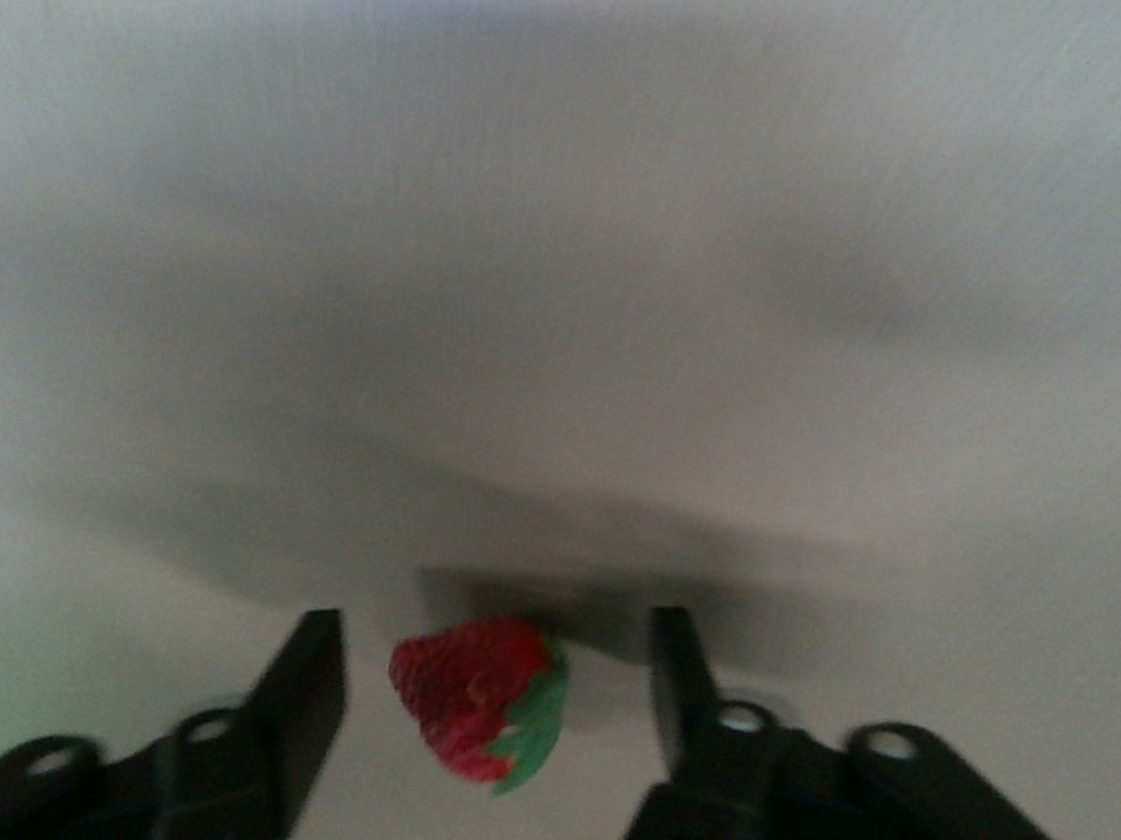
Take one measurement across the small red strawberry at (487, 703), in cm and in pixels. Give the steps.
Actual span ≈ 3.2 cm
Edge pixels: (465, 625), (512, 787)
Span in the image = √((512 - 465)² + (787 - 625)²) = 169 px
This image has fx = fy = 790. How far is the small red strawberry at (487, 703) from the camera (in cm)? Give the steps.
Distance = focal length · actual span / span in the image = 790 · 3.2 / 169 = 15.0 cm
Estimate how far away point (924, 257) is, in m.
0.12
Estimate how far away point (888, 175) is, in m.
0.12
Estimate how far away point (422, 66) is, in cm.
13.5
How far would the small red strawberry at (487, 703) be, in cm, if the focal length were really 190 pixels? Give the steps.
Distance = focal length · actual span / span in the image = 190 · 3.2 / 169 = 3.6 cm
